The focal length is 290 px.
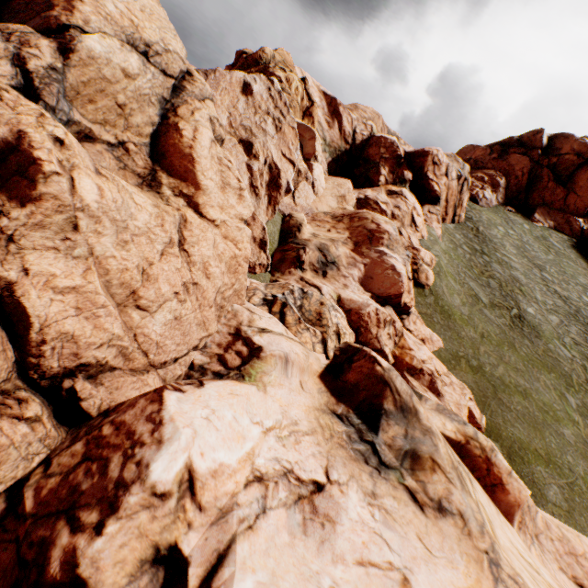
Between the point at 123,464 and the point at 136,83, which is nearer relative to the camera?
the point at 123,464

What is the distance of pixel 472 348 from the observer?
17484mm

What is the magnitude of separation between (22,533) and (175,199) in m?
6.92

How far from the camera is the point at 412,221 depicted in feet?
73.9

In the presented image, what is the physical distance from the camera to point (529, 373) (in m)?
17.9

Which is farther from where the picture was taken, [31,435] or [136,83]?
[136,83]

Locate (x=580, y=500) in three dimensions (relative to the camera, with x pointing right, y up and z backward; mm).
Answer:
(12746, -9186, -13094)

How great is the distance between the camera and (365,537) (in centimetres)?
530

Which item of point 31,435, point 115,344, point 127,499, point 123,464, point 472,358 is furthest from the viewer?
point 472,358

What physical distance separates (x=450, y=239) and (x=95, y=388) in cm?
2736

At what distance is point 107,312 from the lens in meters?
6.02

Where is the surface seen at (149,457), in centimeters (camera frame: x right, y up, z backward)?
(-223, -253, -454)

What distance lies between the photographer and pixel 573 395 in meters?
18.2

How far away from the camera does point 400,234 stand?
805 inches

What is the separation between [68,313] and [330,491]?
6.20m

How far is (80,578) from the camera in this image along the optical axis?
141 inches

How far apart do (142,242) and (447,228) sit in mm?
27680

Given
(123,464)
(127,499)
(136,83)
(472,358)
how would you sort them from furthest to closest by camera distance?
(472,358), (136,83), (123,464), (127,499)

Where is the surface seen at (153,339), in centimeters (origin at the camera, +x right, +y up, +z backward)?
(-330, -107, -693)

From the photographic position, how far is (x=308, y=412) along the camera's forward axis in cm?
798

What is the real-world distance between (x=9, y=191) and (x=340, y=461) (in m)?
8.38

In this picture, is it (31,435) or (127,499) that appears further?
(31,435)

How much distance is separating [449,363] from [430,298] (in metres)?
4.39
